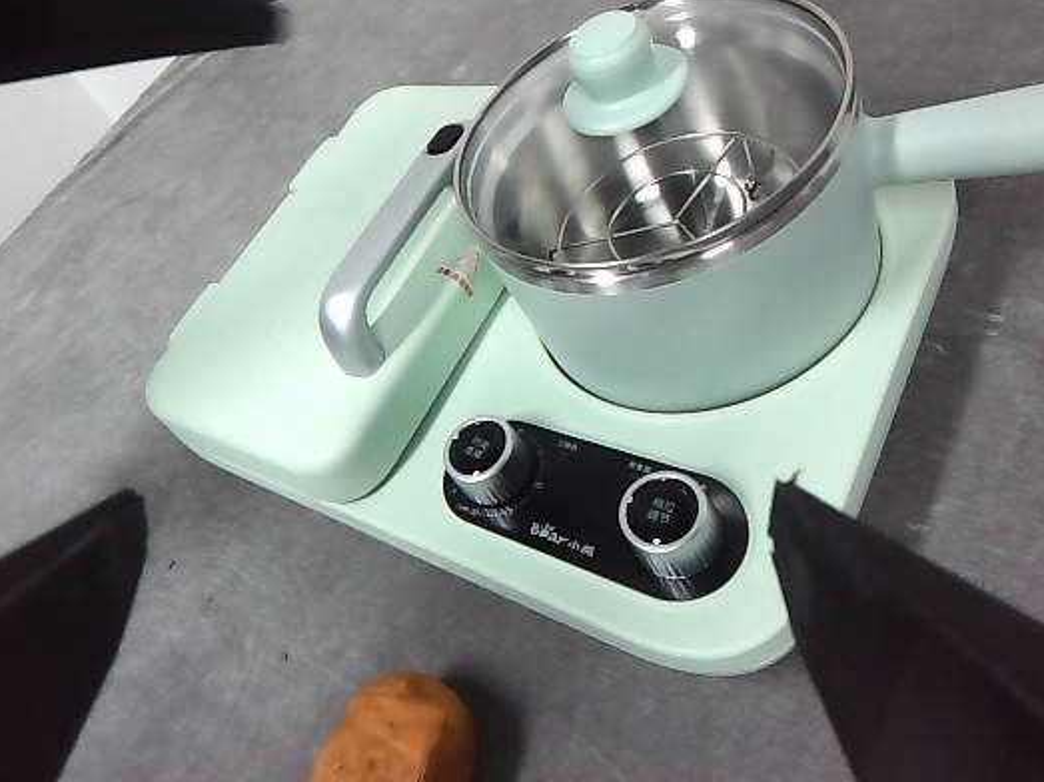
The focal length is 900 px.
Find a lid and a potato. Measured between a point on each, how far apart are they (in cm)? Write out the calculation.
Lid: pixel (651, 124), depth: about 35.2 cm
Potato: pixel (396, 733), depth: about 34.3 cm
Gap across the image: about 25.4 cm
Depth gap = 35.2 - 34.3 = 0.9 cm
Total distance = sqrt(gap across the image^2 + depth gap^2) = sqrt(25.4^2 + 0.9^2) = 25.4 cm
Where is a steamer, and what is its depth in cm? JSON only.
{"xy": [701, 252], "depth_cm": 30.1}
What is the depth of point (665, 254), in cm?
30.3
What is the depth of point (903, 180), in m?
0.332
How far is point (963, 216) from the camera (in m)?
0.433
